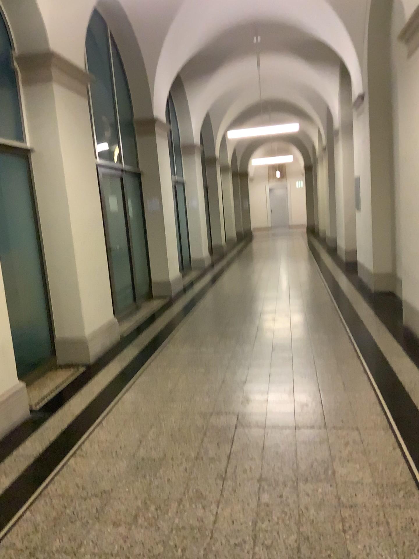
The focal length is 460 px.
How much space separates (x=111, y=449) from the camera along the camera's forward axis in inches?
117

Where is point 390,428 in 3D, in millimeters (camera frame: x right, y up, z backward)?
(1165, -989, -2969)

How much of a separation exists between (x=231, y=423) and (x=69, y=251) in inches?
98.9

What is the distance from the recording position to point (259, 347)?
15.6ft

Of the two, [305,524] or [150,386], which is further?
[150,386]

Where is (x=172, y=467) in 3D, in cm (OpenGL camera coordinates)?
(-21, -114, -272)

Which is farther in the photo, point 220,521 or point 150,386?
point 150,386

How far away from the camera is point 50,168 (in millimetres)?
4578

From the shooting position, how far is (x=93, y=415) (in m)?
3.53

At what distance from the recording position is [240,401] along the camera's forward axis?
11.6 feet

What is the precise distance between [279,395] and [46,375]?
2.27 meters

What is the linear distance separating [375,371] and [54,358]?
123 inches

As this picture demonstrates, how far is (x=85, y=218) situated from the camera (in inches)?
195

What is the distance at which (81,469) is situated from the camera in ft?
9.13

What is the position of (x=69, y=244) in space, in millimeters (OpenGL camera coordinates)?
(-1408, 292, -4707)

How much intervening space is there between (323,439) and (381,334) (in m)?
2.12

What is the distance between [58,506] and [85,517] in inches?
7.7

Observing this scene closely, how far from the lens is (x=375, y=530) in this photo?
6.87 ft

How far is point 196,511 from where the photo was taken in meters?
2.32

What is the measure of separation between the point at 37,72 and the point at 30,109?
0.35 meters
